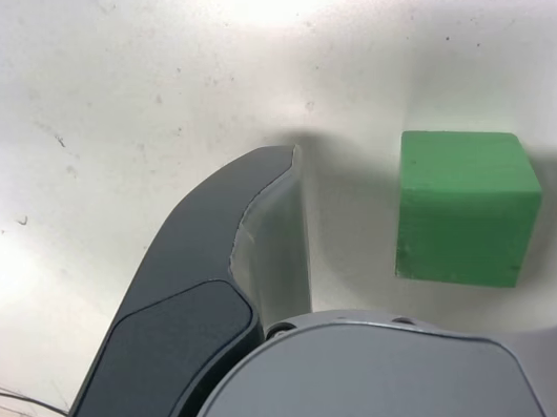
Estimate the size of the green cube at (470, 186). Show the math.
Real size ≈ 5.3 cm
Endpoints: (466, 283), (473, 132)
Apparent size = sqrt((473 - 466)^2 + (283 - 132)^2) = 151 px
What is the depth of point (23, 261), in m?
0.264
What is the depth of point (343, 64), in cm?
14.8
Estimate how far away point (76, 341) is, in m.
0.310
